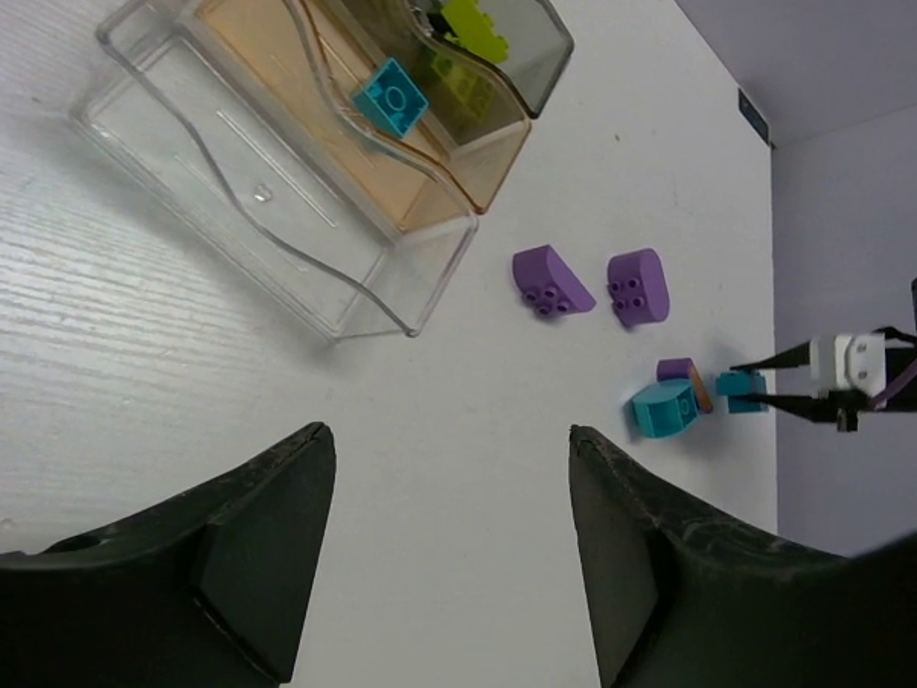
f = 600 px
Prompt: the spot where the purple half-round lego near column 549, row 285 is: what camera-relative move (left/right, up/down, forward/back) gets the cyan lego near column 389, row 99 there?
Response: Right 9.9 cm, then down 9.5 cm, then forward 7.4 cm.

Prompt: the move from the purple half-round lego near column 549, row 285 to the lime green lego near column 471, row 23 in camera left/right, up/down, forward/back?
Response: Left 5.3 cm, then up 15.4 cm, then back 4.7 cm.

